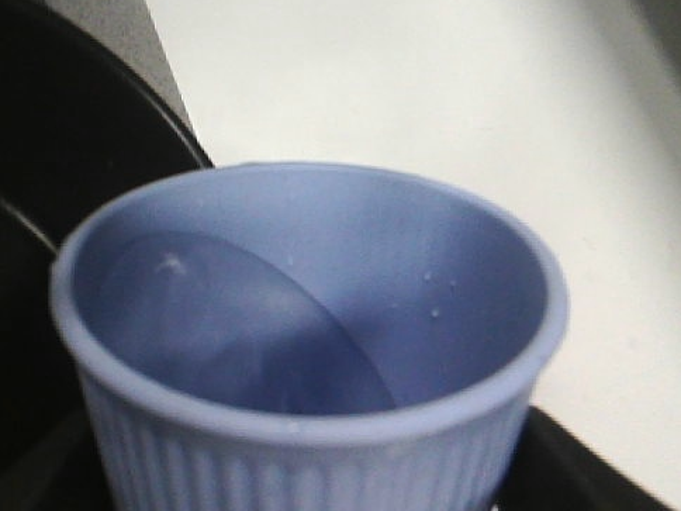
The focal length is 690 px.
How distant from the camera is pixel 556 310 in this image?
11.3 cm

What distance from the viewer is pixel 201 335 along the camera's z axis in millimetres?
151

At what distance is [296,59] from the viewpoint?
1.514 ft

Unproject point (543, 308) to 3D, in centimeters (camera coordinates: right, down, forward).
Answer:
(3.4, 0.9, 11.6)

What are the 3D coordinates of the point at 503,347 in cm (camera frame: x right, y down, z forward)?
(3.0, 1.7, 13.0)

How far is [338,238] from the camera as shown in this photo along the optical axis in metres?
0.167

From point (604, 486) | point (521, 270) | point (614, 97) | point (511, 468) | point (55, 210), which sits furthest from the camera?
point (614, 97)

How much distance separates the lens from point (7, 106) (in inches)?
9.58

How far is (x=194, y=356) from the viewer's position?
15.0 cm

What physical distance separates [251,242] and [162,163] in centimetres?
11.0

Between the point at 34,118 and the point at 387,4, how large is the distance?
248 mm

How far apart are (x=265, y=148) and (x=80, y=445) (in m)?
0.391

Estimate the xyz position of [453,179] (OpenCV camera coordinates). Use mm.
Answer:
(66, -44, 405)

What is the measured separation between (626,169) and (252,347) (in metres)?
0.264

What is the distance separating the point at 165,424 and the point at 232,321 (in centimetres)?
7.3

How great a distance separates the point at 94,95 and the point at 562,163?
0.793 ft

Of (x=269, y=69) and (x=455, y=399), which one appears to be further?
(x=269, y=69)

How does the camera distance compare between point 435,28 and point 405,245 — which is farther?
point 435,28

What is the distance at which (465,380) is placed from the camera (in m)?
0.137

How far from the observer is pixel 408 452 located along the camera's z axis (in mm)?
85

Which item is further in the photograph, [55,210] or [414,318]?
[55,210]

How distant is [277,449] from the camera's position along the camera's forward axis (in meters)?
0.081

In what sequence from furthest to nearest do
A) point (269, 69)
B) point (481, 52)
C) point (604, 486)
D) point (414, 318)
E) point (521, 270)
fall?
point (269, 69) → point (481, 52) → point (414, 318) → point (521, 270) → point (604, 486)
